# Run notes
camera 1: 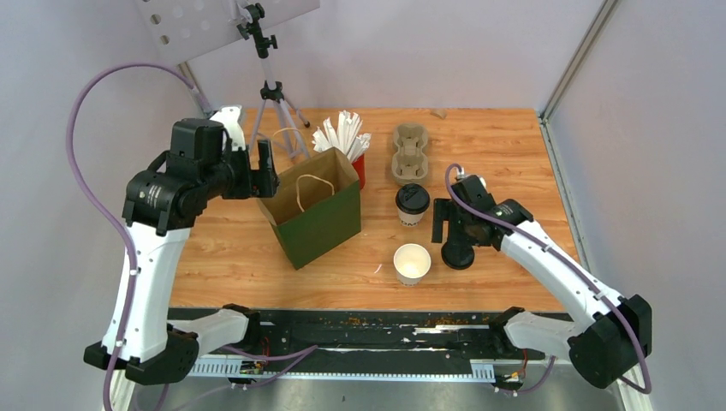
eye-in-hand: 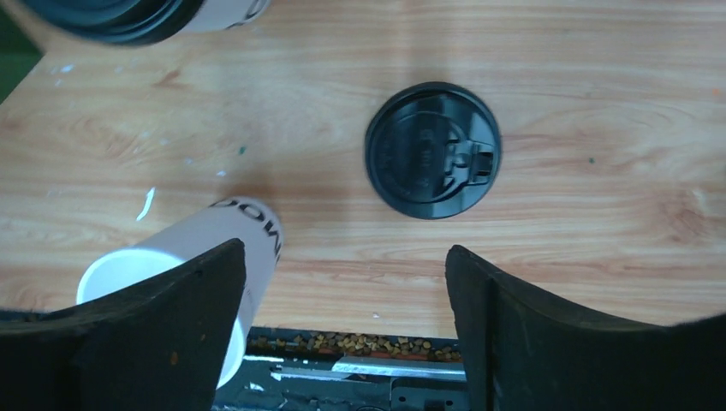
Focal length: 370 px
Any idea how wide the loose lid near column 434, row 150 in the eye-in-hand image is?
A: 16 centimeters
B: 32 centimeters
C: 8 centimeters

C: 8 centimeters

